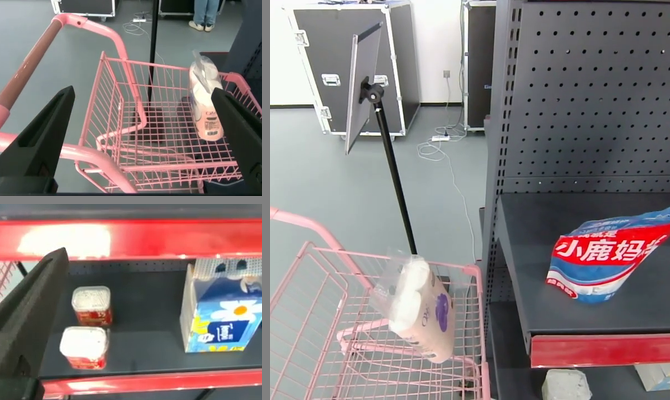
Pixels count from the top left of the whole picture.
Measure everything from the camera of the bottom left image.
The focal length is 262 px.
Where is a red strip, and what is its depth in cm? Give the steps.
Location: (211, 238)
Endpoints: (146, 220), (147, 259)
Size in pixels = √((147 − 146)² + (259 − 220)²) = 39 px
Actual size ≈ 3.8 cm
Depth = focal length × actual size ÷ size in pixels = 262 × 3.8 ÷ 39 = 25.5 cm
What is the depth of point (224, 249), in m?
0.263
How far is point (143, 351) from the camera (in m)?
0.602
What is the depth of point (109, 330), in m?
0.640
